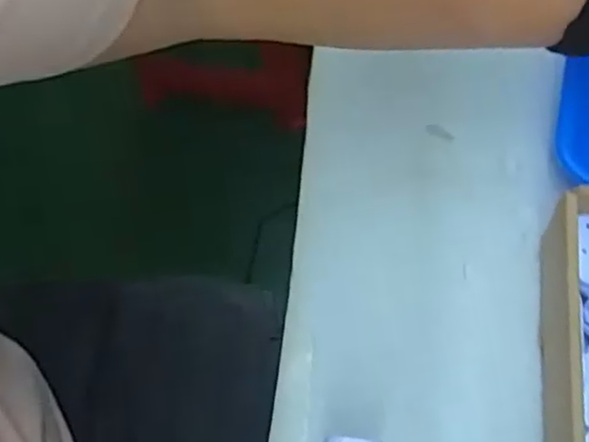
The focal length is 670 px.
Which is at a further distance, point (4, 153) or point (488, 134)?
point (4, 153)

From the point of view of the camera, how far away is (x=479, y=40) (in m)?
0.349

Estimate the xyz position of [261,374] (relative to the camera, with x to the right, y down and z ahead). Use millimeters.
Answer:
(-19, 101, 448)

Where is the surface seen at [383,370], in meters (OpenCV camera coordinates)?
(0.050, 0.083, 0.364)

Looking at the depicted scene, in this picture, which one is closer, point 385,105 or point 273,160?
point 385,105

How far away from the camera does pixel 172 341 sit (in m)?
0.463

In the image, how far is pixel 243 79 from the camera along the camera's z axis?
127.0 centimetres

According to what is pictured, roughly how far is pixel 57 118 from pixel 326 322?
1.029 metres

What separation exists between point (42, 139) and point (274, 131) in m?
0.402

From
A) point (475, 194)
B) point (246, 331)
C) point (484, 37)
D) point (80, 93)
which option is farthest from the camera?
point (80, 93)

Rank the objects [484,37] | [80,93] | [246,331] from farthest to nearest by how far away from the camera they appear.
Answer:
1. [80,93]
2. [246,331]
3. [484,37]

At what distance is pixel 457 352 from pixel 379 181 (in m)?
0.116

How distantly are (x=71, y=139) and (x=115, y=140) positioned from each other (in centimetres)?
7.2

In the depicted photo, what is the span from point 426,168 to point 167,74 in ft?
3.079

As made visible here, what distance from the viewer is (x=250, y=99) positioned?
1.287 m

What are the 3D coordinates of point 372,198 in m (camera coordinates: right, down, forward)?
(0.049, -0.013, 0.408)

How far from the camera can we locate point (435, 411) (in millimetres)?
353

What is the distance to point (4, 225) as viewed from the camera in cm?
130.2

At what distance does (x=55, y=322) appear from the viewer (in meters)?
0.474

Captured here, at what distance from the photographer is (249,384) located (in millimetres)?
445

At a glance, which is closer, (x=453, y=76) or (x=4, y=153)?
(x=453, y=76)

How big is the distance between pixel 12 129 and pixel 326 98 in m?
0.992

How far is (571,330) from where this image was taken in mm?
313
